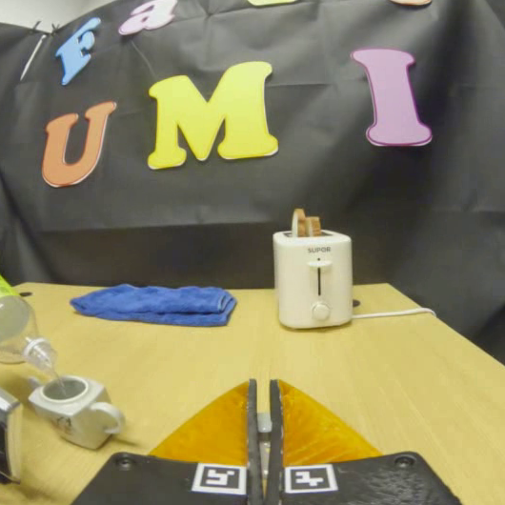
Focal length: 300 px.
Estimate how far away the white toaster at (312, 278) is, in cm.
49.5
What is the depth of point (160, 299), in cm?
60.4
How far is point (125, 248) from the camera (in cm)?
77.2
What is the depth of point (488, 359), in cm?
29.5
